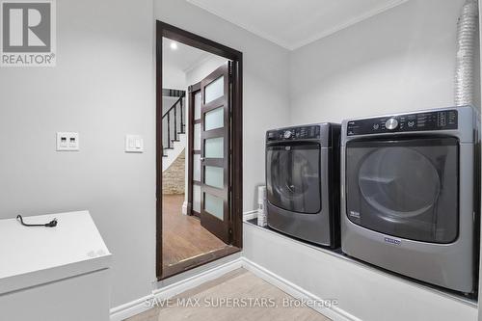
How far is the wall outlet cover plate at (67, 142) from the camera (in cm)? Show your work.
Opposite edges: (56, 141), (79, 141)
Real span ~ 14.1 cm
Span in pixels = 79 - 56 = 23 px
Focal length ~ 230 px
Distance = focal length * real span / span in pixels = 230 * 14.1 / 23 = 141.0 cm
